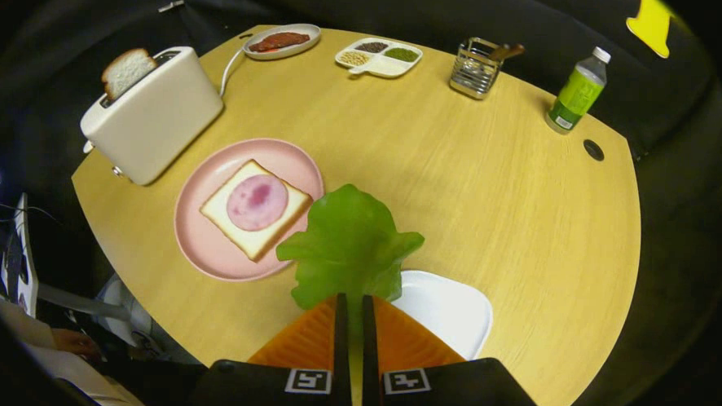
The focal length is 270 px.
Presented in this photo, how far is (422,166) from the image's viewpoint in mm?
351

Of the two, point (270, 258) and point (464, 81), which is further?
point (464, 81)

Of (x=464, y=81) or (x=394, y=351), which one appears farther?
(x=464, y=81)

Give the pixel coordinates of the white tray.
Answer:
(452, 310)

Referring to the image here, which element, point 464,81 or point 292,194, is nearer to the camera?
point 292,194

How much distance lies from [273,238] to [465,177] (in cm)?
25.8

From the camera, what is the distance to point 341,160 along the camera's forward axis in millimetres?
365

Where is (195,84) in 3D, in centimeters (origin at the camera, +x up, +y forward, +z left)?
(20.9, 31.6, 25.8)

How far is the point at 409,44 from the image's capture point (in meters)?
0.523

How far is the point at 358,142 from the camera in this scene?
1.243 feet

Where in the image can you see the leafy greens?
(349, 247)

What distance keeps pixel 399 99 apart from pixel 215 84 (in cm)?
41.6

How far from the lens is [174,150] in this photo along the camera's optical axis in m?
0.351

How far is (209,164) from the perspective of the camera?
0.333m

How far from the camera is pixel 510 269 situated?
274 millimetres

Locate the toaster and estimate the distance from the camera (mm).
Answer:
(156, 112), 279 mm

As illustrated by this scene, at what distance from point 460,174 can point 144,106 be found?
0.455 m

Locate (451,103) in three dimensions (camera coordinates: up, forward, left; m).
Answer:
(0.196, 0.411, -0.157)

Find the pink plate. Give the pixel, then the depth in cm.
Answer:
[201, 239], 29.3 cm

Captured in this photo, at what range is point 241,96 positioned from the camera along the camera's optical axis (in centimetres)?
44.9

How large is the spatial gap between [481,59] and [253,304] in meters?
0.519

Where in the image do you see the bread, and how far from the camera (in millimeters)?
(228,212), 290 millimeters
